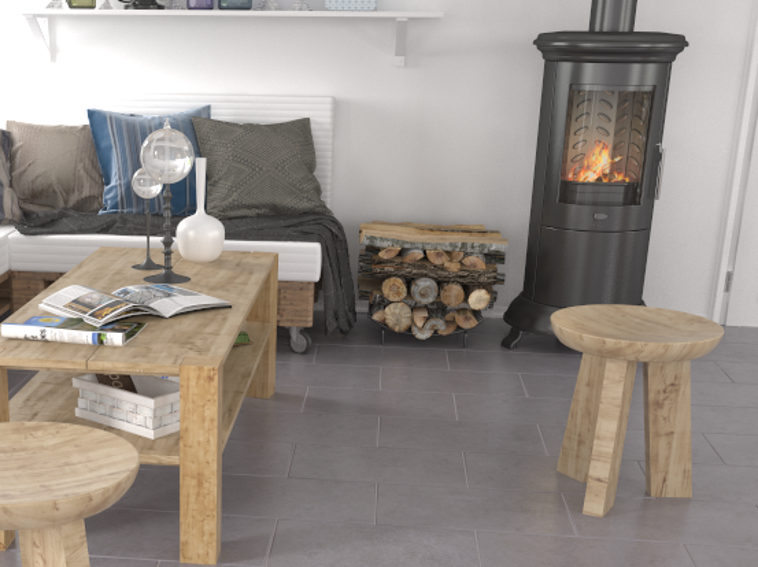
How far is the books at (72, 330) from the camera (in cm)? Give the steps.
Endpoints: (2, 324), (135, 335)
Actual size ≈ 32.9 cm
Size in pixels = √((135 − 2)² + (335 − 324)²) = 133 px
Focal length ≈ 1220 px
Depth = focal length × actual size / size in pixels = 1220 × 32.9 / 133 = 301.8 cm
